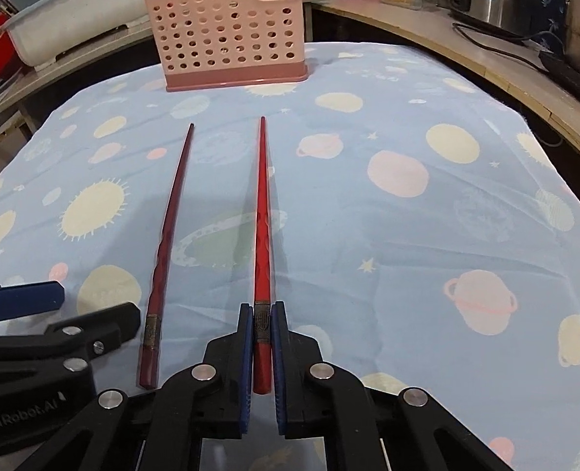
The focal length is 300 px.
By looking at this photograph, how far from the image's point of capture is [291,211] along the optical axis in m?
0.193

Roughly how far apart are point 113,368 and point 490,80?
20.20 inches

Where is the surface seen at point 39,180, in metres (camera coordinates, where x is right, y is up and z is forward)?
(-0.278, 0.064, 0.248)

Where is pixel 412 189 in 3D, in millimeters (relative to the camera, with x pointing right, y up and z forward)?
(87, 32, 201)

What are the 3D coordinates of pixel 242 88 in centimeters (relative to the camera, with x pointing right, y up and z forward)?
(-5.3, 17.3, 32.1)

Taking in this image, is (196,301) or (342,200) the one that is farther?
(342,200)

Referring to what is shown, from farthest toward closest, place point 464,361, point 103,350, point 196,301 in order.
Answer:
point 196,301
point 464,361
point 103,350

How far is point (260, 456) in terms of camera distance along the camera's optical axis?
0.340ft

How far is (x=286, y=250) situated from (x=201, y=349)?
0.073 m

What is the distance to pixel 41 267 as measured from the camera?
172 mm

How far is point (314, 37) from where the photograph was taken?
2.296 ft

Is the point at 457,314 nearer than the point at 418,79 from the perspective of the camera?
Yes

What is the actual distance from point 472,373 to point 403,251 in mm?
81

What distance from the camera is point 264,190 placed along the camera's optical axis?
0.195m

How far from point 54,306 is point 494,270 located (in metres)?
0.274

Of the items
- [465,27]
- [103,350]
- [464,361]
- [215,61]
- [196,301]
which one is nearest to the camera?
[103,350]

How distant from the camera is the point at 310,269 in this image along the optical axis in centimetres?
16.5

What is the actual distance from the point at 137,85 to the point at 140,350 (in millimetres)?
409

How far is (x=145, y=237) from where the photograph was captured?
18.5 cm

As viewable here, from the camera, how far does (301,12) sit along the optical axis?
269 mm

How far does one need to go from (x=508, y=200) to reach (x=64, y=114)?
0.591 metres

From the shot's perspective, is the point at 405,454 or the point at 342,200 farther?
the point at 342,200

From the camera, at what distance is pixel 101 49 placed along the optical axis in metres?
0.434
